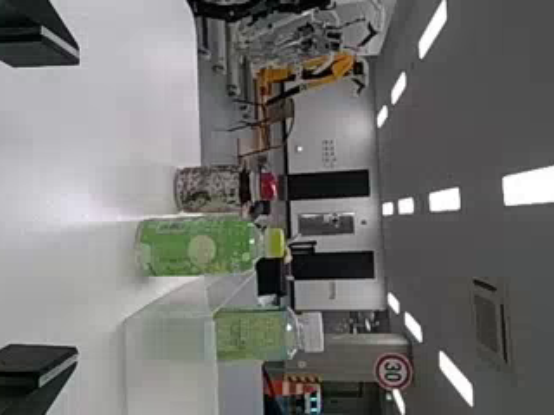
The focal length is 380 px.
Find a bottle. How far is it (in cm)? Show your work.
Pixel: (189, 246)
Endpoints: (137, 247), (284, 243)
Apparent size = sqrt((284 - 137)^2 + (247 - 243)^2) = 147 px
Physical size: about 15.1 cm
Distance = focal length * physical size / apparent size = 380 * 15.1 / 147 = 39.0 cm
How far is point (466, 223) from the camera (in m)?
4.333
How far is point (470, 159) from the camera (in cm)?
418.9
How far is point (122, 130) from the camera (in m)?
0.371
